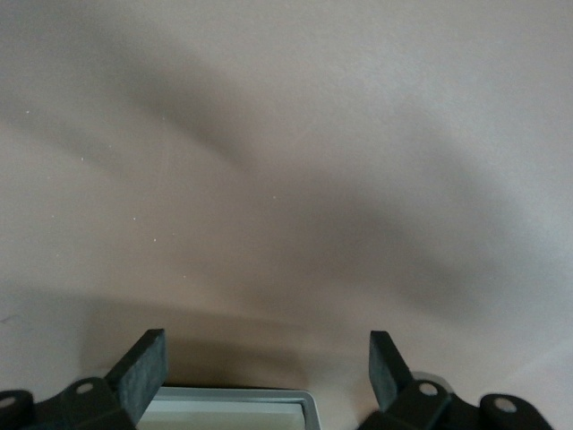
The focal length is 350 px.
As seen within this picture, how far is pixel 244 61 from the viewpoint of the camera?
8.99 inches

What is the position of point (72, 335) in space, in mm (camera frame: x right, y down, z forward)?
(-221, 119, 352)

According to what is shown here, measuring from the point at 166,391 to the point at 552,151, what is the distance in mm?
465

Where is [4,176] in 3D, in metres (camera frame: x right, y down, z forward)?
(-0.209, -0.031, 0.253)

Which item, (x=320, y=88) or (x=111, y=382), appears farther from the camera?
(x=320, y=88)

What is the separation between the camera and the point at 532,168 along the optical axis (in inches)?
11.82

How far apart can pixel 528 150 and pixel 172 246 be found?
1.035ft

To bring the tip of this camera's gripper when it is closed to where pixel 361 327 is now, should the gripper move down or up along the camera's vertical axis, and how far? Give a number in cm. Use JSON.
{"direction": "down", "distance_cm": 6.2}

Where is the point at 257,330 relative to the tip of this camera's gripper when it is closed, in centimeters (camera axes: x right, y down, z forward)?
(-2.4, 5.9, 21.3)

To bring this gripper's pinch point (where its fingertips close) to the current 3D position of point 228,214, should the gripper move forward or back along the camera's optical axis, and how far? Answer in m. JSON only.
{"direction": "forward", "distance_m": 0.128}

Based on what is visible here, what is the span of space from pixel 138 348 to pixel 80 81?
0.607 feet

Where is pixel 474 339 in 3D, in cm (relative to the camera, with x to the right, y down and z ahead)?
(23.3, 15.2, 43.3)

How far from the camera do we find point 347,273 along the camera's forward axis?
0.35m

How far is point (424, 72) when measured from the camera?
24.5cm

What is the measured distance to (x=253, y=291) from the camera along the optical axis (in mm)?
345

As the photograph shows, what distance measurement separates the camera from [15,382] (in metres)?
0.38

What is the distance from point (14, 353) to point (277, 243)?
0.30 m

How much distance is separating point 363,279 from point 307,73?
20.9cm

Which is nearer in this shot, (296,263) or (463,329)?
(296,263)

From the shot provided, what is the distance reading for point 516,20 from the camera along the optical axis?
0.761 ft

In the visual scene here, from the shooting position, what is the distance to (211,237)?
304 millimetres

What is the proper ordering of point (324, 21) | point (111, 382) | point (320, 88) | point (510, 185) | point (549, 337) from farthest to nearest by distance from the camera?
point (549, 337)
point (510, 185)
point (320, 88)
point (324, 21)
point (111, 382)

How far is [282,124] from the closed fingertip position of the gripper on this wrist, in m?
0.16

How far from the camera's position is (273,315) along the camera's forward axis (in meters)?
0.37

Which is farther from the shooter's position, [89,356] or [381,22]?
[89,356]

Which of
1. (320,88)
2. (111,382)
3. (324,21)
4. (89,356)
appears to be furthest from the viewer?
(89,356)

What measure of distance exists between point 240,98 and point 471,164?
0.649 ft
